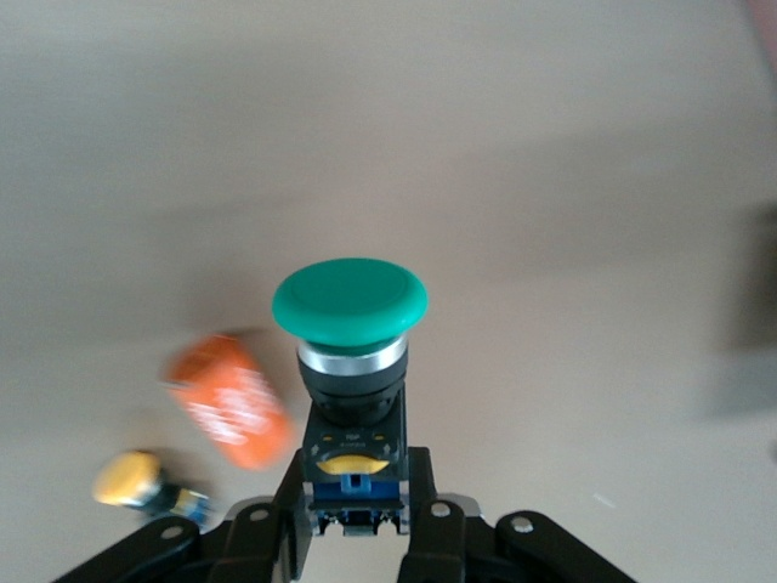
open gripper how much for the orange cylinder? [m] Leave out the unit. 0.046
What's the distance between the yellow button near [128, 480] and the orange cylinder near [214, 379]? [m] Leave out the unit. 0.137
how big is the orange cylinder lengthwise
[m] Leave out the unit. 0.090
What depth does the camera see the green button near [338, 303] at? [m] Leave out the unit. 0.109
